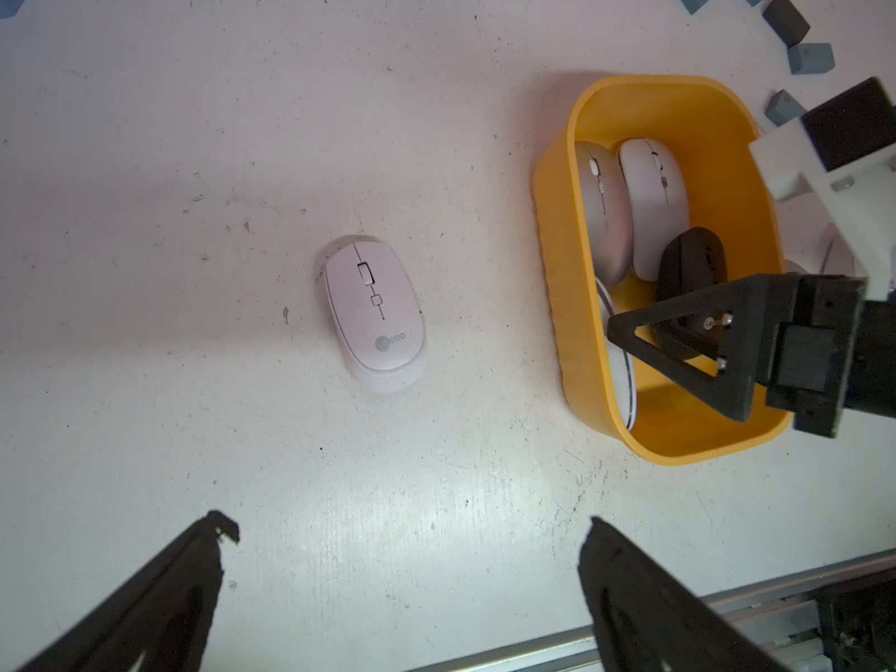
Q1. To grab the white mouse at <377, 316>, do I steer left or right? Tell me briefly.
A1. Left.

Q2. How much reach is still needed along the approach axis to get level with the white mouse at <377, 316> in m? A rough figure will do. Tell me briefly.
A2. About 0.16 metres, forward only.

